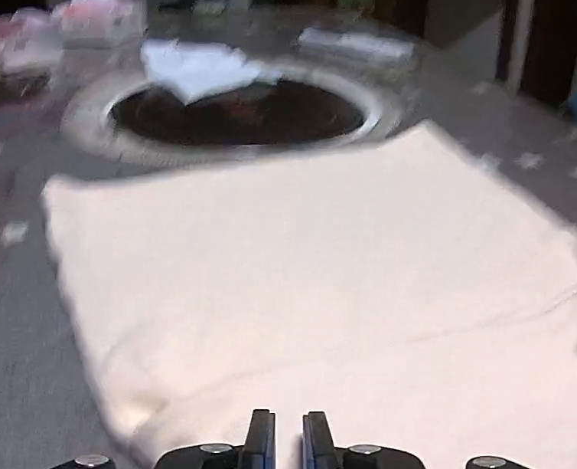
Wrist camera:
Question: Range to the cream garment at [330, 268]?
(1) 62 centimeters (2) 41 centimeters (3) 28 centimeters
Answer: 3

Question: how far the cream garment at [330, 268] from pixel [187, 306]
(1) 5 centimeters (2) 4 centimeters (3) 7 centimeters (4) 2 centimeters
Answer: 3

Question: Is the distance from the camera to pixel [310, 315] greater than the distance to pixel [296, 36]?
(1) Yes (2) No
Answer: 2

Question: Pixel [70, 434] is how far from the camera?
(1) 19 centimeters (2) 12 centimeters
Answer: 1

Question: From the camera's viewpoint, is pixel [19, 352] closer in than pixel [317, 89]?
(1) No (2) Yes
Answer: 2

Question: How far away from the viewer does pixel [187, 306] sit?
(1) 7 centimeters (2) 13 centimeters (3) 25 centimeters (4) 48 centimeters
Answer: 3

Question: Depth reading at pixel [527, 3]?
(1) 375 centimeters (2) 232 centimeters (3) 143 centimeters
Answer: 2

